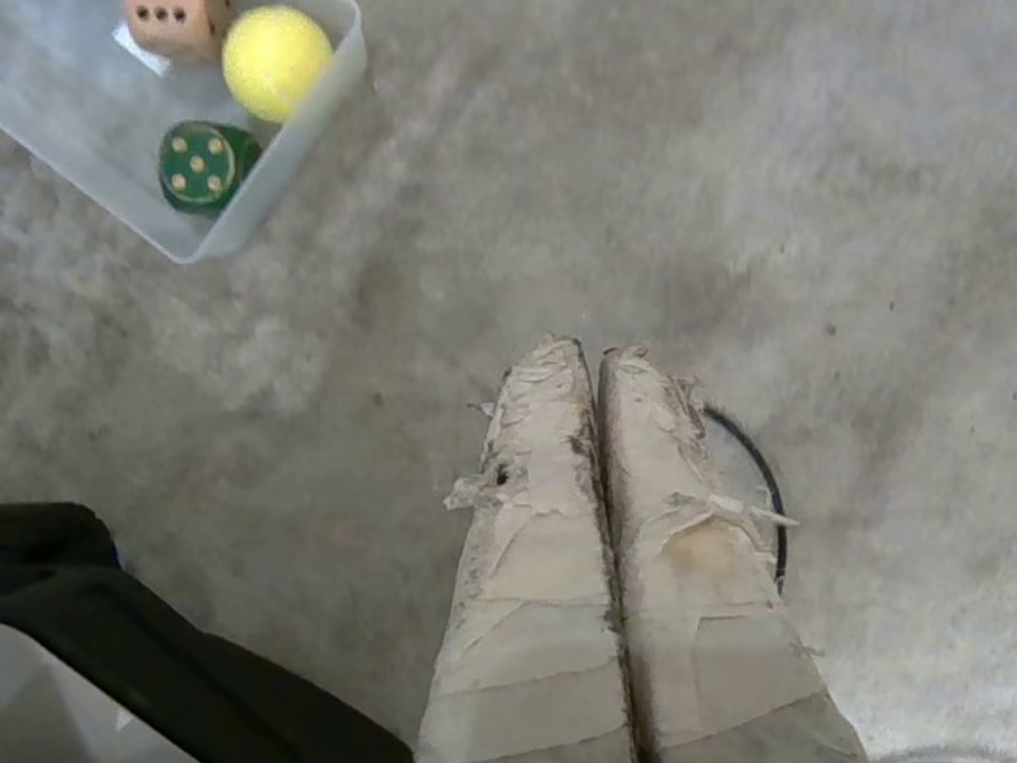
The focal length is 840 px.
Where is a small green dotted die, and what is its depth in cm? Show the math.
Pixel: (210, 154)
Edges: (200, 213), (214, 124)
Size in pixels = √((214 - 200)² + (213 - 124)²) = 90 px
Actual size ≈ 5.3 cm
Distance = focal length · actual size / size in pixels = 840 · 5.3 / 90 = 49.5 cm
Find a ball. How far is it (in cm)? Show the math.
Pixel: (274, 56)
Edges: (239, 101), (304, 14)
Size in pixels = √((304 - 239)² + (101 - 14)²) = 109 px
Actual size ≈ 6.4 cm
Distance = focal length · actual size / size in pixels = 840 · 6.4 / 109 = 49.3 cm
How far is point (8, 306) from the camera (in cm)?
56.9
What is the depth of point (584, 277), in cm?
55.2
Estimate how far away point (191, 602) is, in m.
0.58
